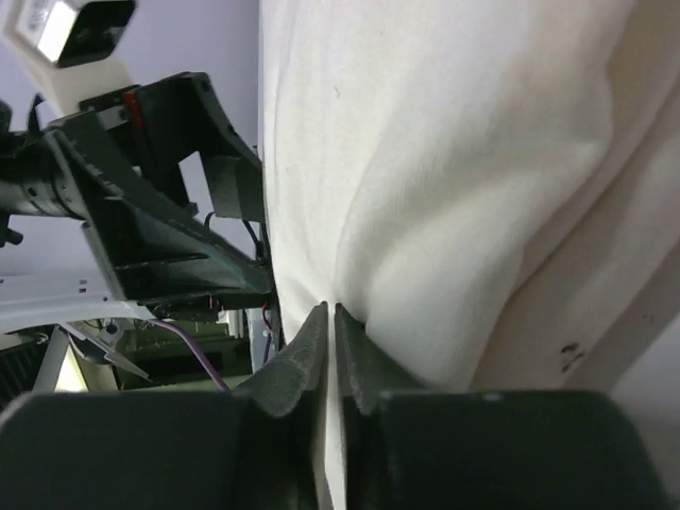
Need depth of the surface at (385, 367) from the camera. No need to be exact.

About 9 centimeters.

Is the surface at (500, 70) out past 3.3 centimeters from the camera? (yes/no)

Yes.

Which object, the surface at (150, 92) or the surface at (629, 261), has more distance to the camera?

The surface at (150, 92).

